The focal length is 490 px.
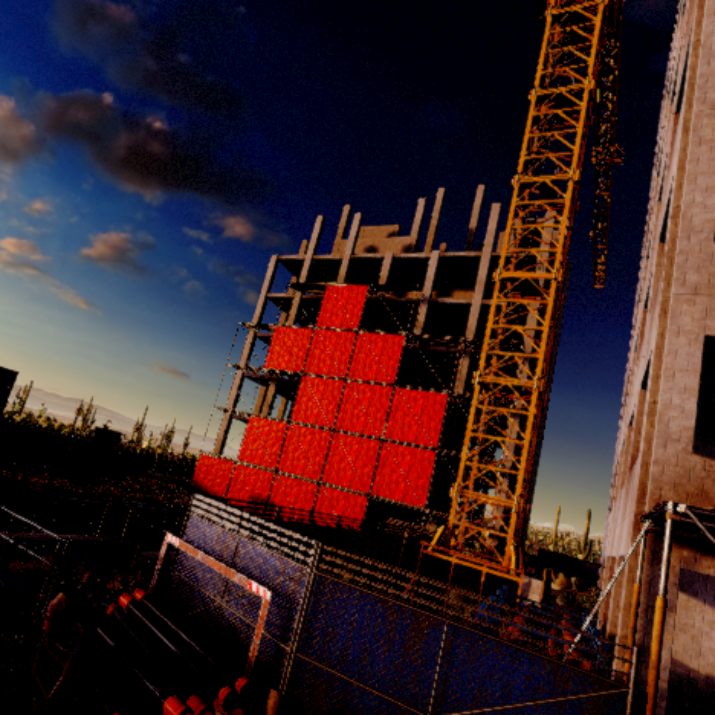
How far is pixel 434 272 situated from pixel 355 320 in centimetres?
735

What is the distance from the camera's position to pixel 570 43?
2885cm

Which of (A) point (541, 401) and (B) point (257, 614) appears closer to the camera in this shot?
(B) point (257, 614)

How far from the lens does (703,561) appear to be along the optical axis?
8.04 m

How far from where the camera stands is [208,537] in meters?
9.06

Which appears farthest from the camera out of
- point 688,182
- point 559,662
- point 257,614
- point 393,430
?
point 393,430

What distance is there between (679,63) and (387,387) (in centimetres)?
2361

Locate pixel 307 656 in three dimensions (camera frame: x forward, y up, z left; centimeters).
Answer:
(660, -420, 72)

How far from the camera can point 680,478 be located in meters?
8.55

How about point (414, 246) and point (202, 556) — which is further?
point (414, 246)

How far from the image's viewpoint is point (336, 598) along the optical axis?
6.73 meters

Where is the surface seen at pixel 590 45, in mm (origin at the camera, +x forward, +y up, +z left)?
(25887, 15139, -11147)

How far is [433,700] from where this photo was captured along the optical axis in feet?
19.0

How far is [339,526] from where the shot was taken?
16629mm

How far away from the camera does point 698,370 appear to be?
9029 millimetres

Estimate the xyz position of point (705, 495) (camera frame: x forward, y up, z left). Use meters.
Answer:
(8.34, -2.27, -5.57)

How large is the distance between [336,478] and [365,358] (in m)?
9.27

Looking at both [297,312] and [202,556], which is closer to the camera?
[202,556]

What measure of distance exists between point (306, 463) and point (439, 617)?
30812 millimetres

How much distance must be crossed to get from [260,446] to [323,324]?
11.1 meters

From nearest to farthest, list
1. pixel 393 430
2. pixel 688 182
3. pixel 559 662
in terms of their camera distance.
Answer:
pixel 559 662 < pixel 688 182 < pixel 393 430

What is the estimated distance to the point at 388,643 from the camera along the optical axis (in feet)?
20.6

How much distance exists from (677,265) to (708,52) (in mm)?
4830
